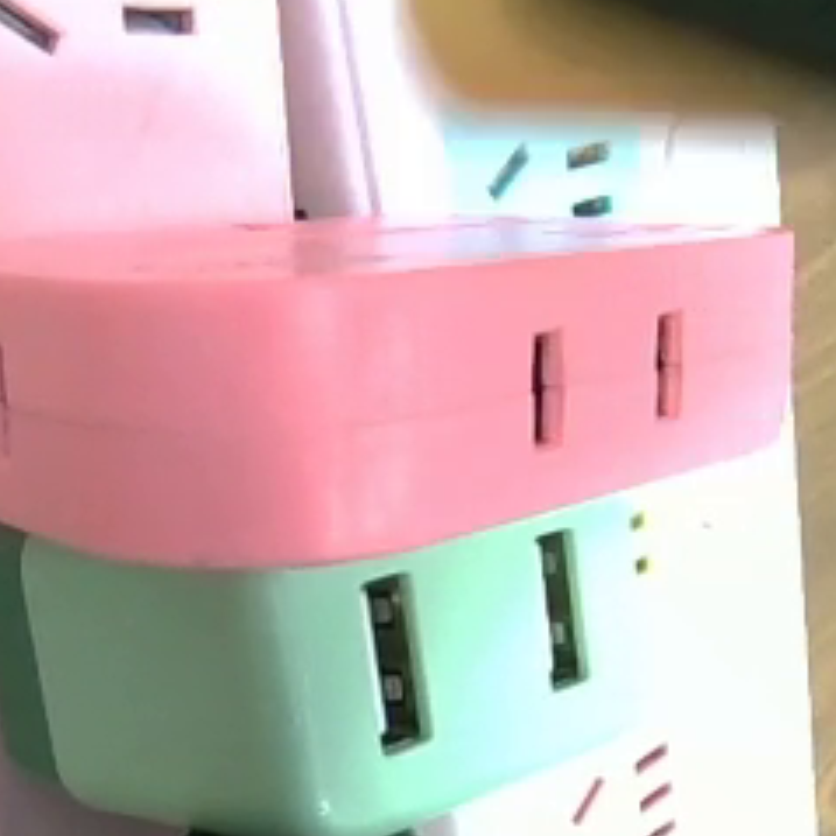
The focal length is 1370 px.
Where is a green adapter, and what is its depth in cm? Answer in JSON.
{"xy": [257, 694], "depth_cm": 9.7}
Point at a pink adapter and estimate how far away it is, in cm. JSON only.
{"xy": [327, 379], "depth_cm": 7.8}
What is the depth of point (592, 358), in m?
0.090
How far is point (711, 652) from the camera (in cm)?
20.0
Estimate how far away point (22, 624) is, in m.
0.120
